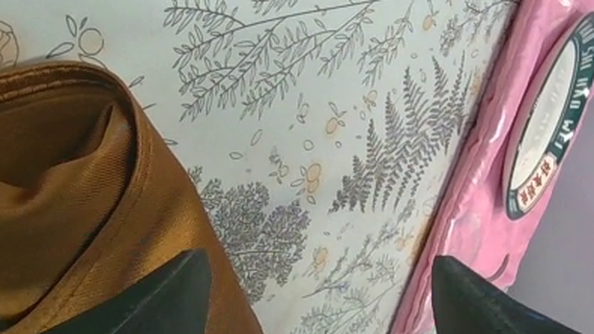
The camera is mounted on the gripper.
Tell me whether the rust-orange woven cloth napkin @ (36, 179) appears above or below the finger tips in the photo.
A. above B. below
A
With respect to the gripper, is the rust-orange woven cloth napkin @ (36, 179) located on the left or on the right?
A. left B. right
A
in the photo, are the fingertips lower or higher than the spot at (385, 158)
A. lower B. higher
A
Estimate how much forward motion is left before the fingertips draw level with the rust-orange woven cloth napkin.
0.015 metres
